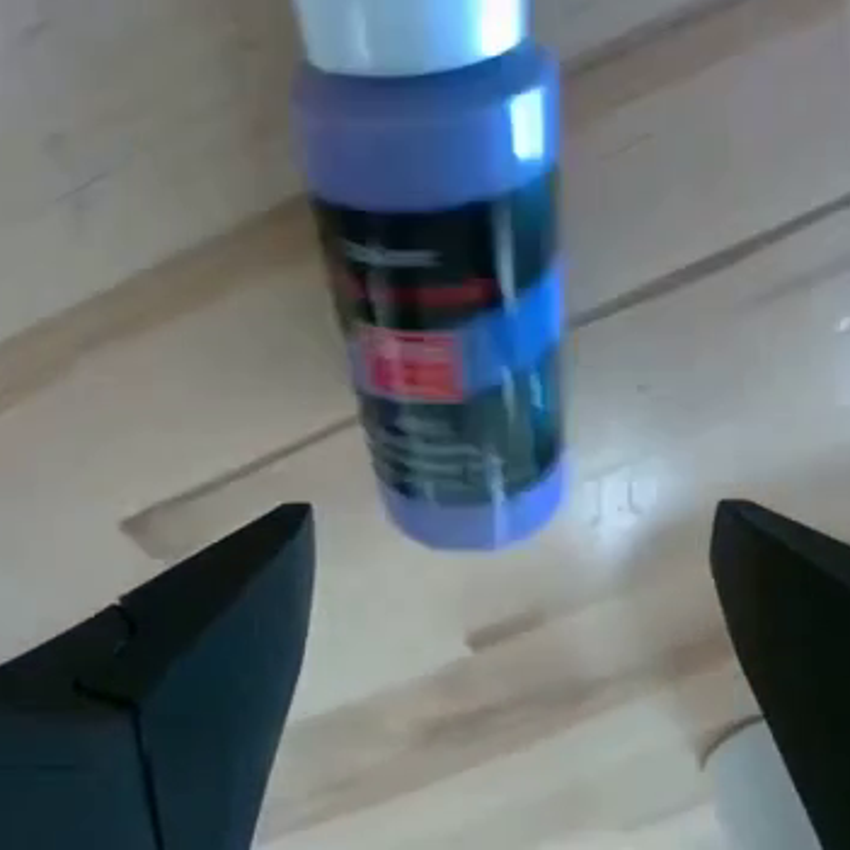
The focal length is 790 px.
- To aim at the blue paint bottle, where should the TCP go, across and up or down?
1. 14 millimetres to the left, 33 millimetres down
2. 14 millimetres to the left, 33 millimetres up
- 2
